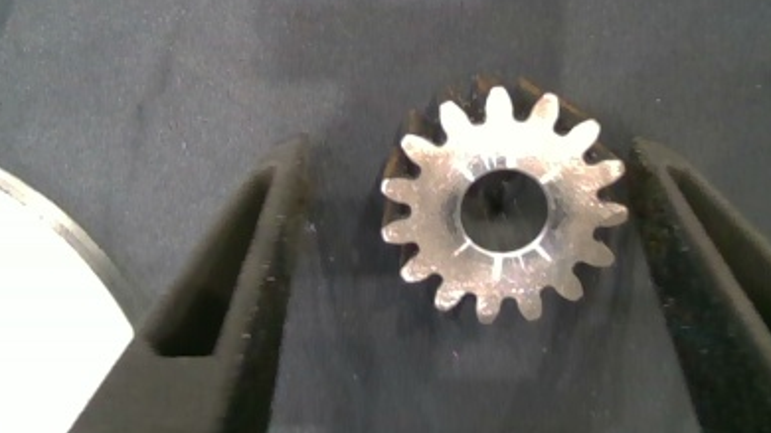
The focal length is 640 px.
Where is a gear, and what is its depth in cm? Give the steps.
Pixel: (509, 149)
Edge pixels: (404, 204), (619, 204)
Apparent size = 619 − 404 = 215 px
Physical size ≈ 3.7 cm
Distance = focal length × physical size / apparent size = 640 × 3.7 / 215 = 11.0 cm
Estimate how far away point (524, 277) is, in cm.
11.5
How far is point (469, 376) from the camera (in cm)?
14.6
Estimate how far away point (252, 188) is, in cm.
10.6
